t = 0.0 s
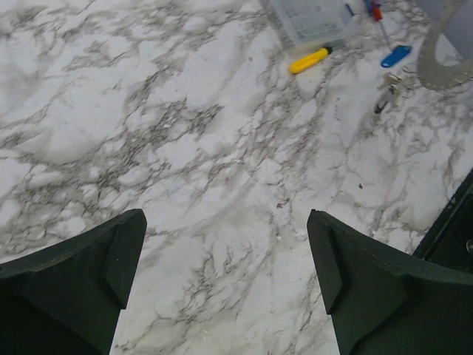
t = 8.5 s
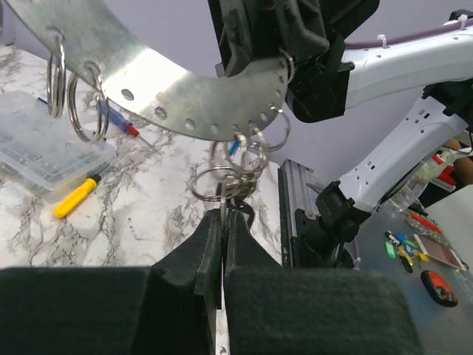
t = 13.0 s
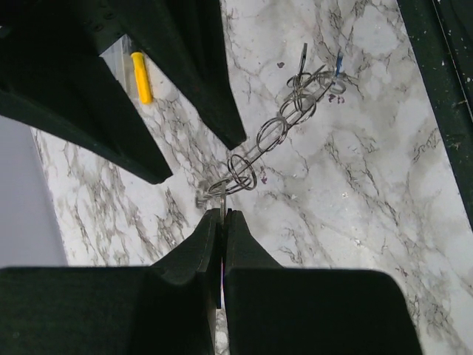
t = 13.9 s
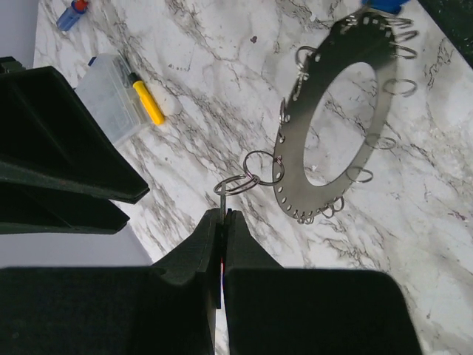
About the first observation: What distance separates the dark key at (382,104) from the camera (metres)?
0.535 meters
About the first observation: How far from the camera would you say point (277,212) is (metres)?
0.420 meters
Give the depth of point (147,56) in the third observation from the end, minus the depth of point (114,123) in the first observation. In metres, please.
-0.291 meters
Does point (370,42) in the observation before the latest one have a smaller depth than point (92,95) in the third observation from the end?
yes
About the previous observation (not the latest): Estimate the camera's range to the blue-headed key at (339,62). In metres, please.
0.336 meters
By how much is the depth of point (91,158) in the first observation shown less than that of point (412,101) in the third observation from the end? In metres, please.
0.344 meters
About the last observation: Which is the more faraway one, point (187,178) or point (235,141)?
point (187,178)
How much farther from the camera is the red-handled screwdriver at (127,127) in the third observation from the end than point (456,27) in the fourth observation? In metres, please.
0.365 meters
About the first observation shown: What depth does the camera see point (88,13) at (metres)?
0.414 meters
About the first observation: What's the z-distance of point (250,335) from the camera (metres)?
0.368 meters
